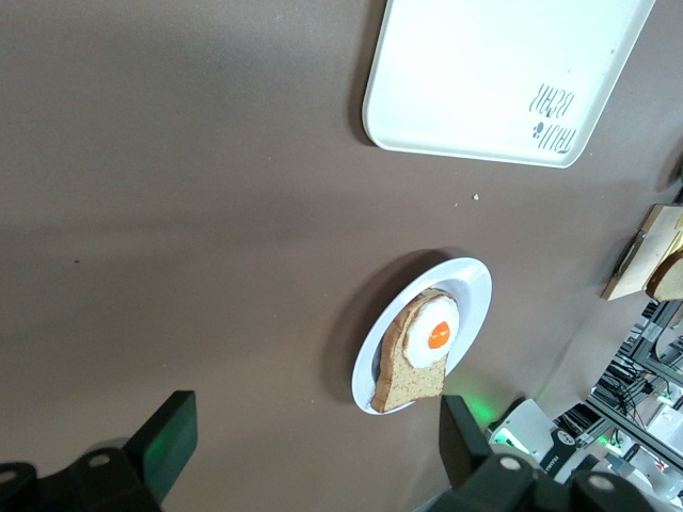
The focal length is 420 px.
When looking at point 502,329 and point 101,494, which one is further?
point 502,329

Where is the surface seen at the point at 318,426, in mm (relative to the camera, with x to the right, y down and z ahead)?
(-32, 198, 495)

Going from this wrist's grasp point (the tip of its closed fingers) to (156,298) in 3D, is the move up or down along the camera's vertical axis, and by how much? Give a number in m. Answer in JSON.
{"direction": "up", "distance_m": 0.036}

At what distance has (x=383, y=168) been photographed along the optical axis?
36.1 centimetres

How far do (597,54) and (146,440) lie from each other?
1.884 ft

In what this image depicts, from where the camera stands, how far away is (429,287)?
0.476 meters

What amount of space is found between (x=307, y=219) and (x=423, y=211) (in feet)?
0.458

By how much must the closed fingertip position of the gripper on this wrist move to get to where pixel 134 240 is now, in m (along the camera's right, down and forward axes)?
(-0.123, -0.075, 0.098)

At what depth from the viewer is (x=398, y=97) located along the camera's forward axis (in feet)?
1.086

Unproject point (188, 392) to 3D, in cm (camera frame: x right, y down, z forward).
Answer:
(-5.7, 4.8, 15.1)

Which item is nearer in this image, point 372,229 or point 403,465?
point 372,229

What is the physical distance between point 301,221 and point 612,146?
0.539 m

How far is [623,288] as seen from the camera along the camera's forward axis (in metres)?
1.001

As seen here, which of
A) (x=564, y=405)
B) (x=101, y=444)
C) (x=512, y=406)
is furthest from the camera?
(x=564, y=405)

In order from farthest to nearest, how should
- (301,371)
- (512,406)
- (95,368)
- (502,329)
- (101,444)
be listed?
(512,406) → (502,329) → (301,371) → (101,444) → (95,368)

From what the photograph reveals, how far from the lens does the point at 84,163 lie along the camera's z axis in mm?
226

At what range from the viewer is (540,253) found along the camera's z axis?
64.1cm

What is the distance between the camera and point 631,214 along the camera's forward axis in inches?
32.04

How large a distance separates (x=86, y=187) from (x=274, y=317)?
0.602 feet

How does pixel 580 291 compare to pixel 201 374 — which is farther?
pixel 580 291

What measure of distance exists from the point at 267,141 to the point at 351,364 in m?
0.284

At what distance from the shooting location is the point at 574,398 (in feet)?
4.432

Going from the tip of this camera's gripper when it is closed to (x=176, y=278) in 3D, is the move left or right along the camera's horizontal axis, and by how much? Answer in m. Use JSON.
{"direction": "left", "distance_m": 0.109}

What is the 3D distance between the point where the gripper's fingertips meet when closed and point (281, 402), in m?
0.285

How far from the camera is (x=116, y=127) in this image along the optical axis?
0.227 m

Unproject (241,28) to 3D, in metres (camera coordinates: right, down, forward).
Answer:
(-0.060, -0.136, 0.241)

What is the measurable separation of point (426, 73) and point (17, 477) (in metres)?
0.345
